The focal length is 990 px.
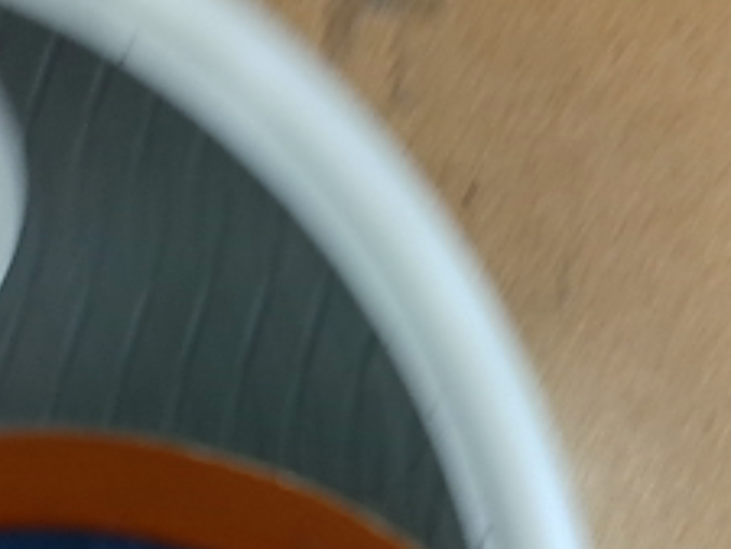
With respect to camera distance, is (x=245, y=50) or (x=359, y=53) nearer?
(x=245, y=50)

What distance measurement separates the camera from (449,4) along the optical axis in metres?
0.38

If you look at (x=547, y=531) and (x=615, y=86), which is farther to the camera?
(x=615, y=86)

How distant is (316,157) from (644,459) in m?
0.23

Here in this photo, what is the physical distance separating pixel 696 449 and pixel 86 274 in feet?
0.83

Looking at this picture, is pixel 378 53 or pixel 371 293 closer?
pixel 371 293

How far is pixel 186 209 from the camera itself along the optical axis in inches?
6.73

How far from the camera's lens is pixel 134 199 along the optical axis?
170mm

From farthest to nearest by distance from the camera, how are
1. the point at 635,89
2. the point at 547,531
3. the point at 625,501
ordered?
the point at 635,89 → the point at 625,501 → the point at 547,531

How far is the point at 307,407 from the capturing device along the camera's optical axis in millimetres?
166

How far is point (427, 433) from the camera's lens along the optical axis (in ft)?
0.55

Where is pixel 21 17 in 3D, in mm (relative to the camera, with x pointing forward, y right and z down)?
(173, -59, -44)

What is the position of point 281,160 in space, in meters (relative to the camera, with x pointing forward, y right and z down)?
(0.169, -0.014, -0.019)

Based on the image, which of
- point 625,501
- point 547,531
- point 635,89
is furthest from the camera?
point 635,89

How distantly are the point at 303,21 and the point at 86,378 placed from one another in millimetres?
236

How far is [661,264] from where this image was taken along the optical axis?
0.36m

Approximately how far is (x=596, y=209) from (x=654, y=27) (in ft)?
0.25

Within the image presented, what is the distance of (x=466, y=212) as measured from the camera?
362 millimetres

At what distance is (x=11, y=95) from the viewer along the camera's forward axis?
0.17 m

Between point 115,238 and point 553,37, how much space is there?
0.25 metres

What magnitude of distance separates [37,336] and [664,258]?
0.846ft

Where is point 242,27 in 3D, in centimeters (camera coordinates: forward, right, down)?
(16.8, -2.1, -4.1)

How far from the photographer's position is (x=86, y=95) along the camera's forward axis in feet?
0.57
